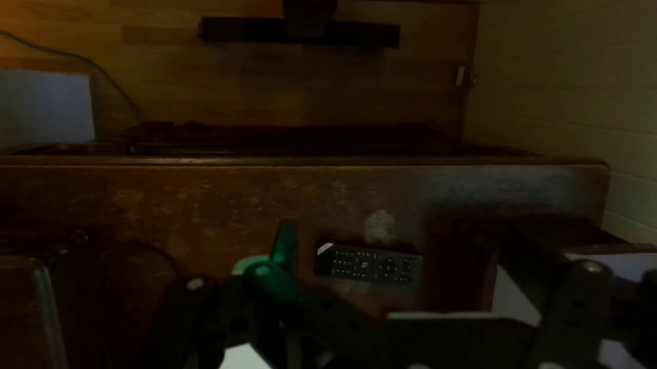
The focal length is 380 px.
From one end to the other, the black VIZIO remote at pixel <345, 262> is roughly 15.7 cm.
